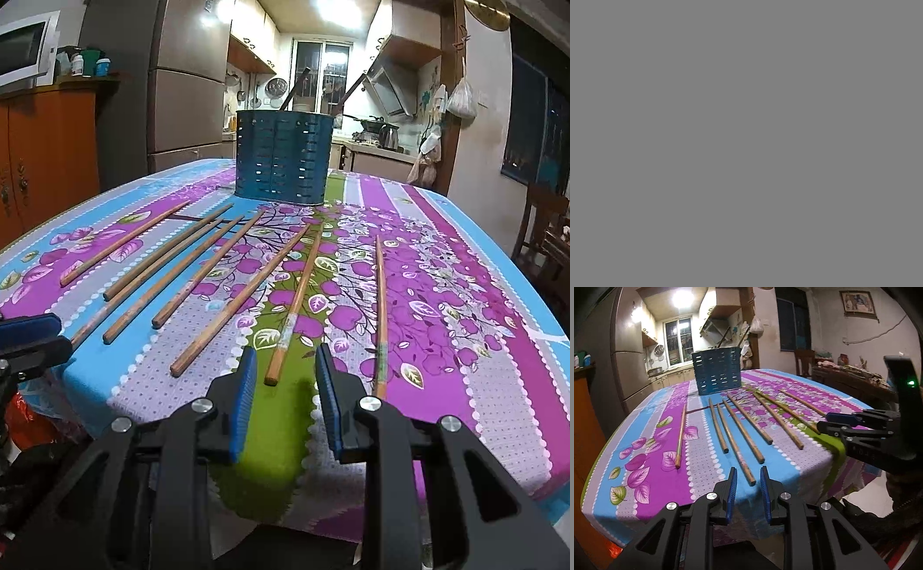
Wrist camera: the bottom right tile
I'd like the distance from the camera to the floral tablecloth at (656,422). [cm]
The camera is 27.3 centimetres from the floral tablecloth at (656,422).
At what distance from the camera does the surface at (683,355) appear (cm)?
278.8 centimetres.
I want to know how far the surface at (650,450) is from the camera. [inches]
I'd estimate 7.3 inches.
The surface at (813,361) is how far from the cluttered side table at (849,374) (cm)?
approx 124.8 centimetres
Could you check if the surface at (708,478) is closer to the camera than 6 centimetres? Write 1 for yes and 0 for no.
0
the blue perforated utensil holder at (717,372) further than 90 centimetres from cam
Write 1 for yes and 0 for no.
0
